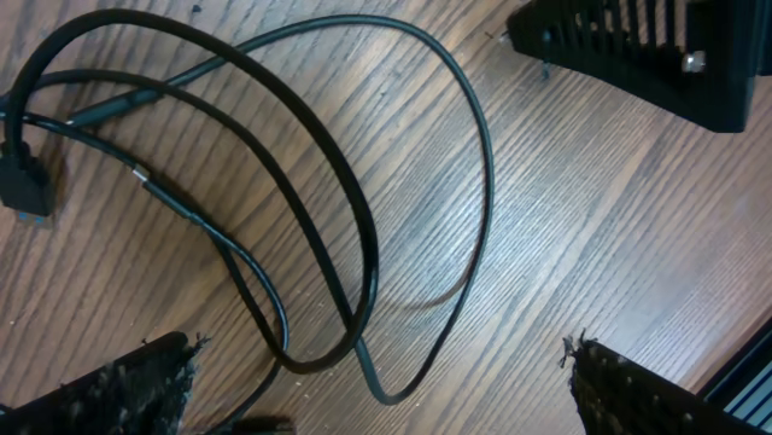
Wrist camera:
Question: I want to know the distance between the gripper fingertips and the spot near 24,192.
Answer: Estimated at 17.2 centimeters.

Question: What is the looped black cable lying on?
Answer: a brown wood-grain surface

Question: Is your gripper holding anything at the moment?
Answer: No, there is nothing between the gripper's fingers.

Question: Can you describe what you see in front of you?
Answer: Thin black cables lie in loops on a brown wood-grain surface, with dark, worn gripper fingers at the bottom of the view and a slotted black object at the upper right.

